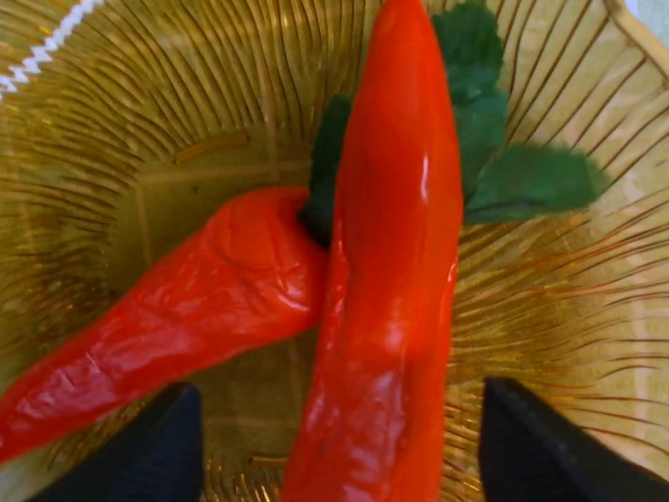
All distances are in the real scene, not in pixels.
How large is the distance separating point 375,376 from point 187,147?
0.326 ft

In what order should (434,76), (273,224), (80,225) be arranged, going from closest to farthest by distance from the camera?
(434,76) → (273,224) → (80,225)

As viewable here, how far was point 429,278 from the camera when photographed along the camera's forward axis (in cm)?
13.6

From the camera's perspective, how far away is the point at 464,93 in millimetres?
150

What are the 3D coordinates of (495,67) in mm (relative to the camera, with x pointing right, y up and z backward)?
(38, 43, -152)

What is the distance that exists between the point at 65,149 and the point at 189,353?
0.289 feet

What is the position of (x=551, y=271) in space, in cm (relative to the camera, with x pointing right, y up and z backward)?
(5.4, -0.5, -16.0)

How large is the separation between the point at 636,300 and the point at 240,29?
125 millimetres

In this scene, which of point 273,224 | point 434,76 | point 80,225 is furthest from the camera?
point 80,225

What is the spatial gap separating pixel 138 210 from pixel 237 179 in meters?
0.038

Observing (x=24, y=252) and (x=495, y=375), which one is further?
(x=24, y=252)

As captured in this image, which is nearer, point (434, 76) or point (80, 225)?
point (434, 76)

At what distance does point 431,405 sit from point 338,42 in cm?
9.8

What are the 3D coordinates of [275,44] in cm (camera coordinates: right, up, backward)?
(-1.7, 5.8, -17.9)

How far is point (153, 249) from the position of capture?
204 mm

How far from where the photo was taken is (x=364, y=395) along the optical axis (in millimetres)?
138

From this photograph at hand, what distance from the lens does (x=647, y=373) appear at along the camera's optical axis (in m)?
0.143

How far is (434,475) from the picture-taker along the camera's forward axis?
14.8 centimetres

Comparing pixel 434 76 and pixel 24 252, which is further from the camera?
pixel 24 252

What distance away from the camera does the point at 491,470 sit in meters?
0.110

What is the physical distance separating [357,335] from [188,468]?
4.6 cm

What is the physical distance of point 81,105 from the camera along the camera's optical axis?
199 mm

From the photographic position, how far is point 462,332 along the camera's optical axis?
0.569ft
